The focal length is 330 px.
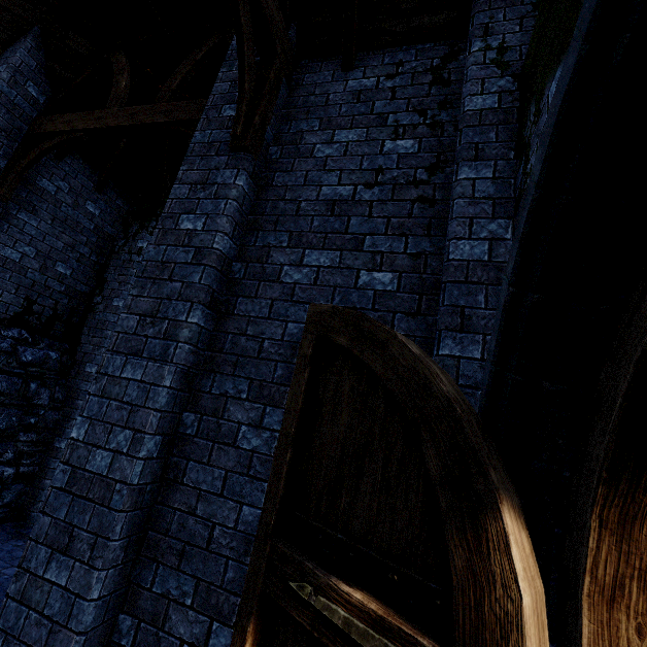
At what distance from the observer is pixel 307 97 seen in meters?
3.91

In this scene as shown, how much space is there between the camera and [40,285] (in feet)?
21.8

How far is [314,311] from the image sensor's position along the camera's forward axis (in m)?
2.15

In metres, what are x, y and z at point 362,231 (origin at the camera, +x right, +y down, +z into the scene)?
(0.37, -0.87, 3.10)

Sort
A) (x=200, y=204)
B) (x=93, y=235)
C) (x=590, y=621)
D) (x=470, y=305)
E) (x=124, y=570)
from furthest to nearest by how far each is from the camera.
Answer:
(x=93, y=235) → (x=200, y=204) → (x=124, y=570) → (x=470, y=305) → (x=590, y=621)

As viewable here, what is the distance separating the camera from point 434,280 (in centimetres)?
276

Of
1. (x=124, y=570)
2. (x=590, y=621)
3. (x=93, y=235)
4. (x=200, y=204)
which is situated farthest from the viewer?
(x=93, y=235)

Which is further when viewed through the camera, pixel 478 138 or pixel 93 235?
pixel 93 235

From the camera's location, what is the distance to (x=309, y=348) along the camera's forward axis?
2.05m

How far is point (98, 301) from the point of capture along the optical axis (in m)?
7.40

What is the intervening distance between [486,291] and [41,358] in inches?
312

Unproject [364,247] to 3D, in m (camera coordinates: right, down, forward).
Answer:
(0.38, -0.70, 3.03)

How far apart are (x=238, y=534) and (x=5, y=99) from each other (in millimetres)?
7826

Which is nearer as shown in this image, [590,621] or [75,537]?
[590,621]

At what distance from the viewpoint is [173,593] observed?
244cm

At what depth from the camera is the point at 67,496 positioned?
2.59 m

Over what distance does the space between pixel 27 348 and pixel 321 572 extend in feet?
24.4

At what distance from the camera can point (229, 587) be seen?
93.1 inches

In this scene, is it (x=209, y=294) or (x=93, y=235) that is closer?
(x=209, y=294)

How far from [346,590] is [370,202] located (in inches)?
116

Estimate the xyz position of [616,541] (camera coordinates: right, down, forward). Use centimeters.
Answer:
(92, 68, 103)

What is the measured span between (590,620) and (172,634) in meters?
2.66

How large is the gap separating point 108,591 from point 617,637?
2.99m
